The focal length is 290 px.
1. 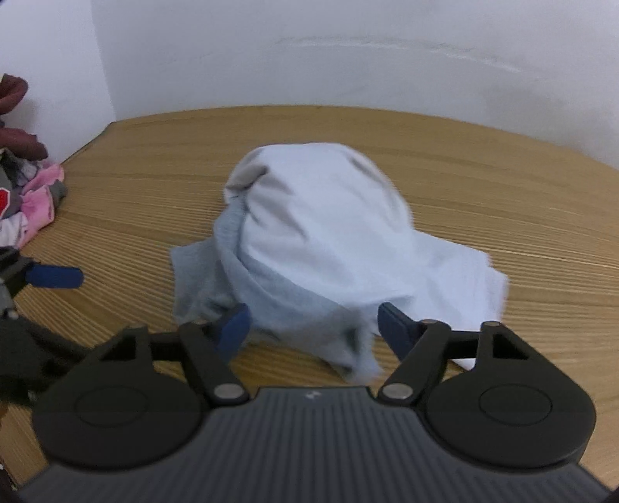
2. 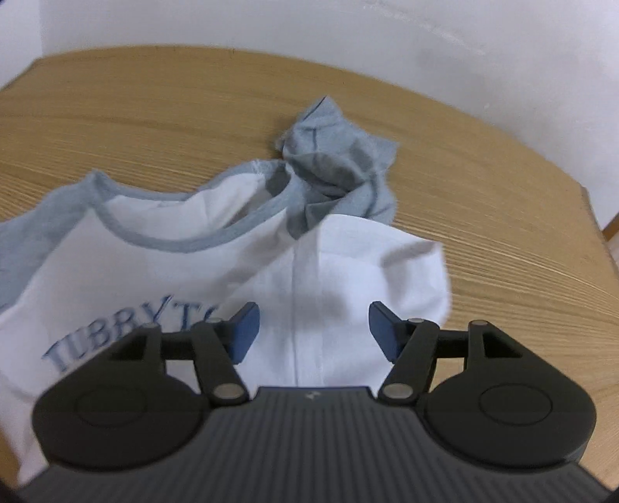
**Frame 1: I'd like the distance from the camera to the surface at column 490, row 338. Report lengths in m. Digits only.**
0.08

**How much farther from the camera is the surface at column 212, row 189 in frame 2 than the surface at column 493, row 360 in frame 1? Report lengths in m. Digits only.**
0.20

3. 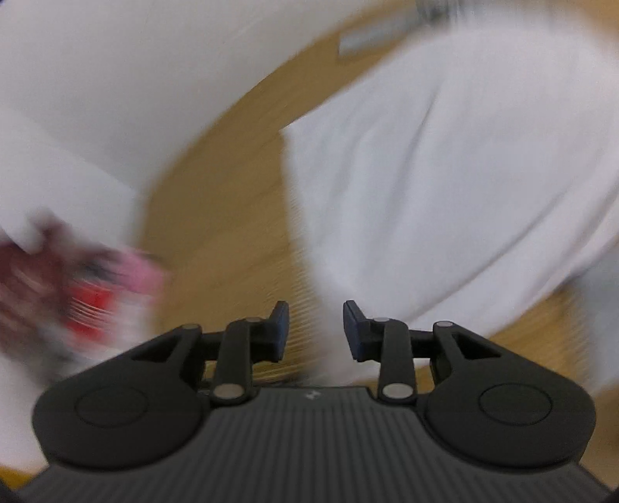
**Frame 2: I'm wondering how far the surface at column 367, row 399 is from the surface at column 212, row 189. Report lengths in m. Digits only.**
0.25

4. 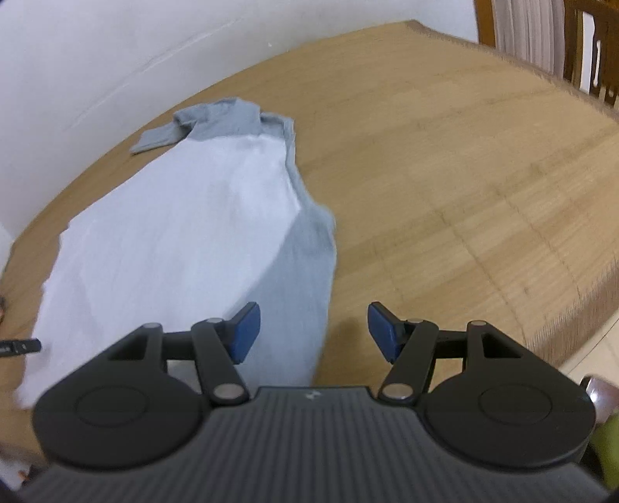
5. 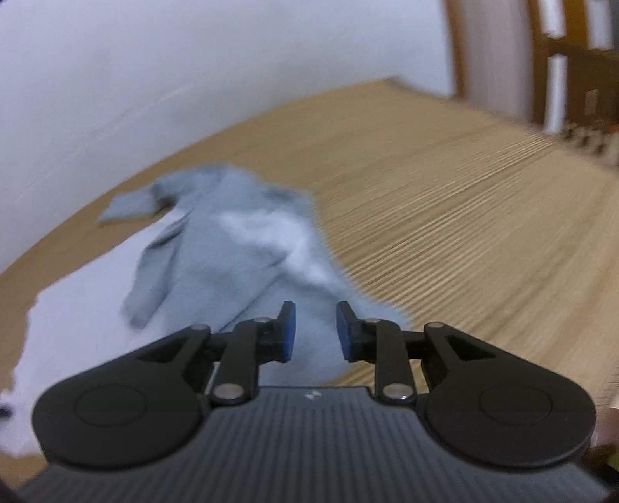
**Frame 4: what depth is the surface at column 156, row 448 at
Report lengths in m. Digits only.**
0.04

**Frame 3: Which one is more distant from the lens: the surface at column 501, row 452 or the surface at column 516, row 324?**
surface at column 516, row 324

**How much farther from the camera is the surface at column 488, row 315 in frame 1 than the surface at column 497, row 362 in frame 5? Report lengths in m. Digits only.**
0.14

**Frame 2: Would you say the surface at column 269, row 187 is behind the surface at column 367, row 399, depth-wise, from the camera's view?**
Yes

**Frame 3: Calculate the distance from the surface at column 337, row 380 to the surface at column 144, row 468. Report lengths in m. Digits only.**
0.24

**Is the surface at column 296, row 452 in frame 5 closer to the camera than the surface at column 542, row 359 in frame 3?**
Yes

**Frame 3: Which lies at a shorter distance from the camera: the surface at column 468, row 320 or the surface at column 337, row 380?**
surface at column 468, row 320

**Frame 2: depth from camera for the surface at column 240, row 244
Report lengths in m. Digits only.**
0.24

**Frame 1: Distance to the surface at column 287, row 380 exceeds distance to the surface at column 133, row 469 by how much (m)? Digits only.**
0.15

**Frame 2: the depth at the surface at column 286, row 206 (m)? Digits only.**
0.26

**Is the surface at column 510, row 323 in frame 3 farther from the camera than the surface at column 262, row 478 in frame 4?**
Yes

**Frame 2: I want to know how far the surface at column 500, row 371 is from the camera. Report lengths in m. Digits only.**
0.06

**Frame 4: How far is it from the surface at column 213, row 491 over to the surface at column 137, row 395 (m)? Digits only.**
0.03

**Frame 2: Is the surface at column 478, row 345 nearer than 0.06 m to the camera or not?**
No

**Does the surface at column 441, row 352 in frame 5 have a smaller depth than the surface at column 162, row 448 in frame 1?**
No

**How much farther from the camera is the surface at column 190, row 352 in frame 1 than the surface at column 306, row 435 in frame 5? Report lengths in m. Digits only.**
0.03

